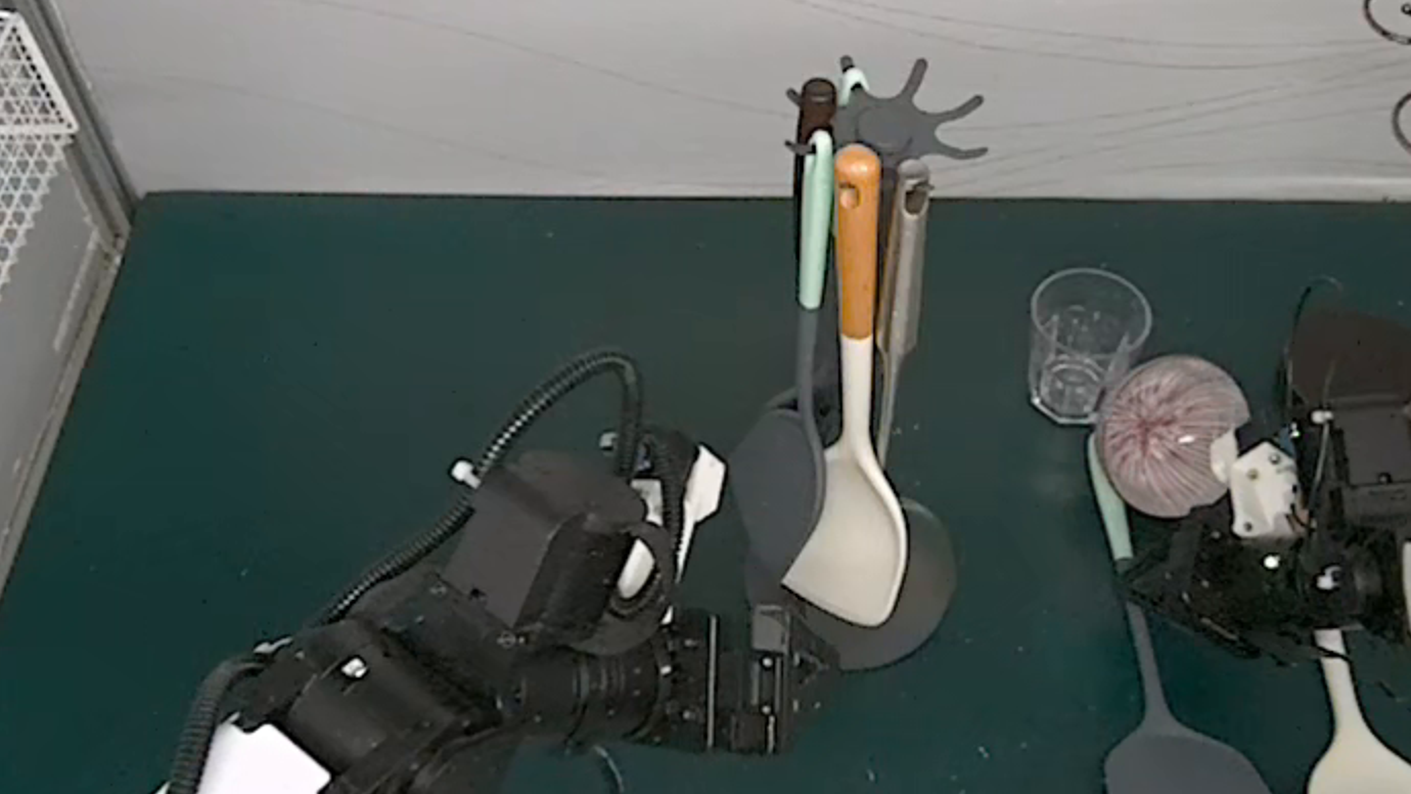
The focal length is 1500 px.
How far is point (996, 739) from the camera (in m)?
0.934
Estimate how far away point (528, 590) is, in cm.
57.4
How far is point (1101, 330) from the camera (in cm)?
111.0
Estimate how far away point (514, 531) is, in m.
0.577
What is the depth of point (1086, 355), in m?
1.119
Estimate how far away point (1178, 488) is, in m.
1.064
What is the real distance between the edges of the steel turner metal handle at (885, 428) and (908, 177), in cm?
17.5
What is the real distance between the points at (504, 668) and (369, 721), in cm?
6.0
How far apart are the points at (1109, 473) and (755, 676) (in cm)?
44.6
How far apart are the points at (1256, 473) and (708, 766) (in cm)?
44.5
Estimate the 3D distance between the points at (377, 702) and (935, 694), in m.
0.497
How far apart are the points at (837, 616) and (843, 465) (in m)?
0.108
